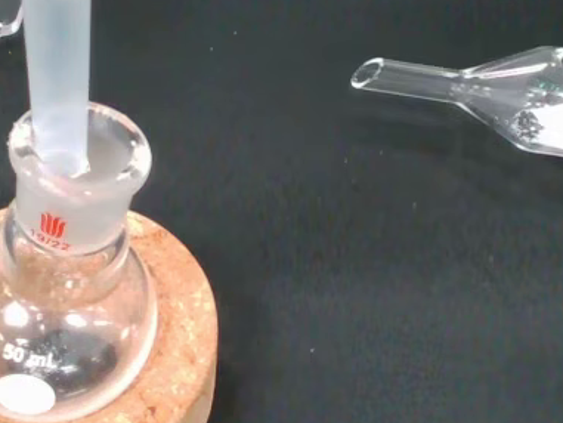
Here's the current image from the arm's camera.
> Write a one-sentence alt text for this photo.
A clear 50 mL glass flask sits on a cork ring at the left, with another piece of clear glassware lying at the upper right.
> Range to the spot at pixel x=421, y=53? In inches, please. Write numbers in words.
thirteen inches
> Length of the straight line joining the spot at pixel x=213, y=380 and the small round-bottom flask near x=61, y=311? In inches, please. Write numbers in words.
two inches
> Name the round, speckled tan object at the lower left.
cork ring
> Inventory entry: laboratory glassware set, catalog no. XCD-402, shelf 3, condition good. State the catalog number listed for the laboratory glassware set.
XCD-402
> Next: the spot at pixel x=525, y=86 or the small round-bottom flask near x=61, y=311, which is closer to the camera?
the small round-bottom flask near x=61, y=311
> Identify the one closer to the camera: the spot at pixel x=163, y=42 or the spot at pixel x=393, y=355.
the spot at pixel x=393, y=355
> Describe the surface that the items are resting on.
a plain black surface
